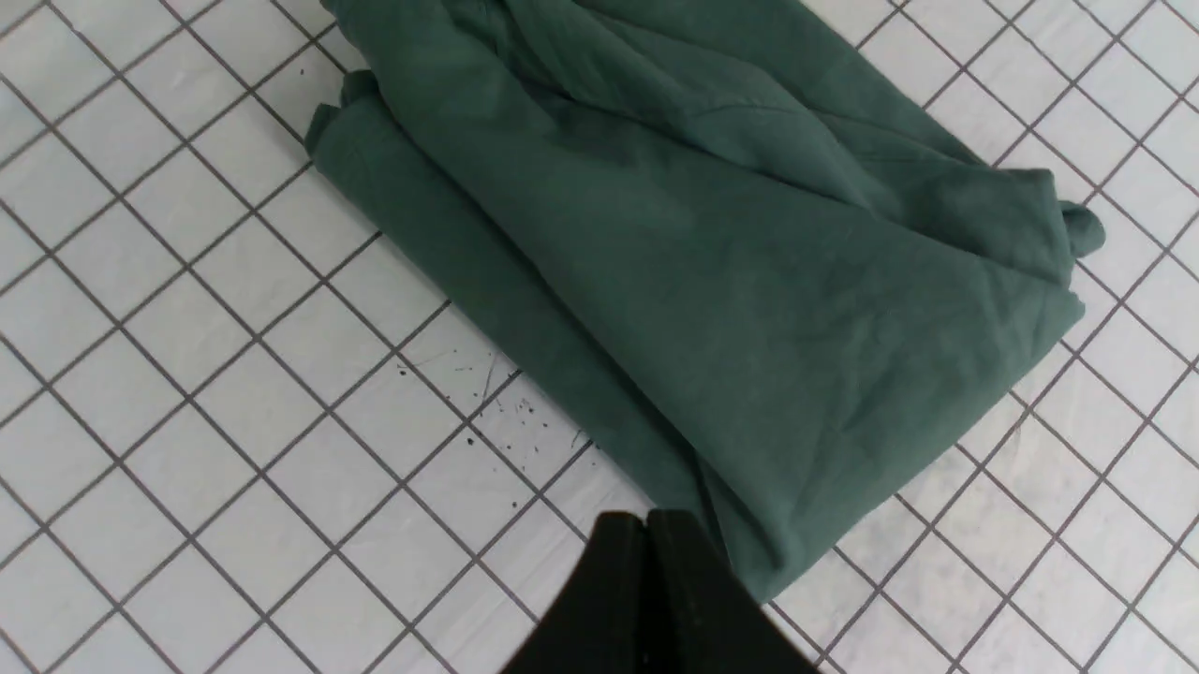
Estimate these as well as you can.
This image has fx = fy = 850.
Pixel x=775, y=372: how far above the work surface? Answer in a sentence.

Measured up from the work surface, pixel x=775, y=372 is at 3.7 cm.

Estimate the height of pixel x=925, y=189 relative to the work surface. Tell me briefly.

Pixel x=925, y=189 is 2.1 cm above the work surface.

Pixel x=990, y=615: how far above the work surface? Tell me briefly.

Pixel x=990, y=615 is 0.0 cm above the work surface.

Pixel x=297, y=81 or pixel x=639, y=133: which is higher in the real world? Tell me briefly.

Of pixel x=297, y=81 and pixel x=639, y=133, pixel x=639, y=133 is higher.

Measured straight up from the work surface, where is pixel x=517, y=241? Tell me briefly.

Pixel x=517, y=241 is 5.0 cm above the work surface.

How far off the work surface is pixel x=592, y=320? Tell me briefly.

Pixel x=592, y=320 is 5.0 cm above the work surface.

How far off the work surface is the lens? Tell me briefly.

The camera is 40.0 cm above the work surface.

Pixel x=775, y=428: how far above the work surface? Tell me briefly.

Pixel x=775, y=428 is 4.1 cm above the work surface.

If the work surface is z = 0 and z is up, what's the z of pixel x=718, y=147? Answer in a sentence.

Relative to the work surface, the height of pixel x=718, y=147 is 3.9 cm.

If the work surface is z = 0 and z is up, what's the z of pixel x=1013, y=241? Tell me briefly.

Pixel x=1013, y=241 is 3.6 cm above the work surface.

